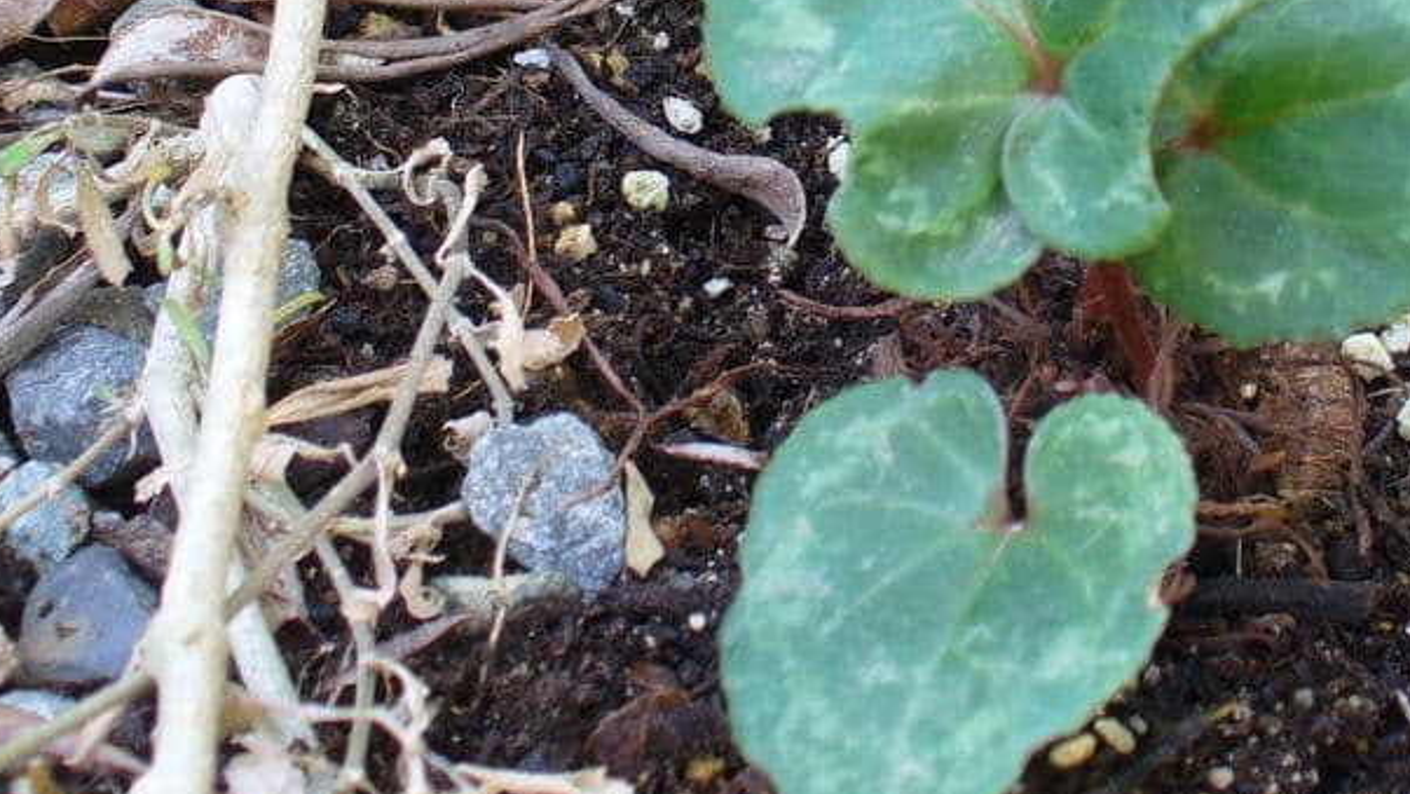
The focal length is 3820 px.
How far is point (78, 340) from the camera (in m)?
0.38
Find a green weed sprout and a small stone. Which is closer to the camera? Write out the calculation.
Green weed sprout: at (1092, 137), depth ≈ 31.3 cm
Small stone: at (549, 500), depth ≈ 35.8 cm
Compare the depths: 31.3 < 35.8
Closer to the camera: green weed sprout
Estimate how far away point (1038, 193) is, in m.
0.31
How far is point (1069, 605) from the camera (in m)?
0.31
